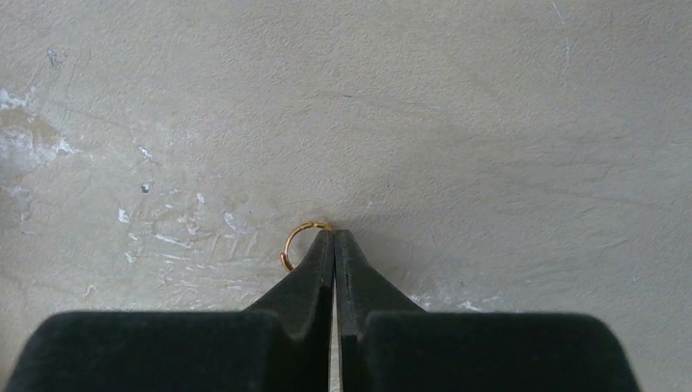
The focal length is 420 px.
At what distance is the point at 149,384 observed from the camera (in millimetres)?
30

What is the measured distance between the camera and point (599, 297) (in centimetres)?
15.7

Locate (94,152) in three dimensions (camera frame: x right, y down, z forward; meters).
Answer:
(-0.090, -0.016, 0.148)

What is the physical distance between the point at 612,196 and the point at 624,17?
0.060 metres

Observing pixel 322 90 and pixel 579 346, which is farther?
pixel 322 90

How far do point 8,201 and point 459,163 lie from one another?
16.6 cm

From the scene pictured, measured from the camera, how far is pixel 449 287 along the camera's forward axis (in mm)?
157

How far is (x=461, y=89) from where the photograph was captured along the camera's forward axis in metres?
0.143

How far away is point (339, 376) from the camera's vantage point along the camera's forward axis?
2.03 inches

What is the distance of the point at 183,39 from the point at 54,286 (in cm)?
10.6

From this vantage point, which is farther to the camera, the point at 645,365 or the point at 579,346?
the point at 645,365

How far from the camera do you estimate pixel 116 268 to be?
156mm

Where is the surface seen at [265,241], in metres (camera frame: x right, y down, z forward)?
(-0.029, 0.017, 0.154)

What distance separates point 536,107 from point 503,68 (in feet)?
0.058

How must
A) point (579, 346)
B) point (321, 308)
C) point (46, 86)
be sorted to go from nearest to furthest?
point (579, 346) → point (321, 308) → point (46, 86)

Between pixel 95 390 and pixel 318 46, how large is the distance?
128 mm

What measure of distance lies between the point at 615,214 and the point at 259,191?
12.8 cm

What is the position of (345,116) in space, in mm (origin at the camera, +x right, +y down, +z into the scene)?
(0, -27, 145)

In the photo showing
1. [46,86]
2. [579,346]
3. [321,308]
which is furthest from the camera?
[46,86]

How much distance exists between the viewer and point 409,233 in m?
0.153

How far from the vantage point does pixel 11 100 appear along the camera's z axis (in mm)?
144

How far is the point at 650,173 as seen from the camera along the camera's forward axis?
0.148m

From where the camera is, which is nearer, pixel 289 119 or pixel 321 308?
pixel 321 308
